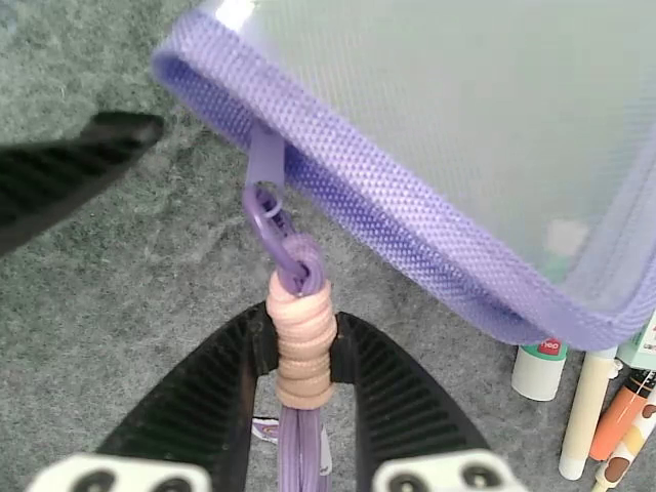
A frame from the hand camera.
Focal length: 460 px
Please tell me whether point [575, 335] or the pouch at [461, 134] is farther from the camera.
the pouch at [461, 134]
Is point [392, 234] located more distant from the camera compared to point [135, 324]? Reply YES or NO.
NO
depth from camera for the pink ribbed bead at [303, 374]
11.3 cm
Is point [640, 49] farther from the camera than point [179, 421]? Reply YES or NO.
YES
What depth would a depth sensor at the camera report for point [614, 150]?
20.2 cm
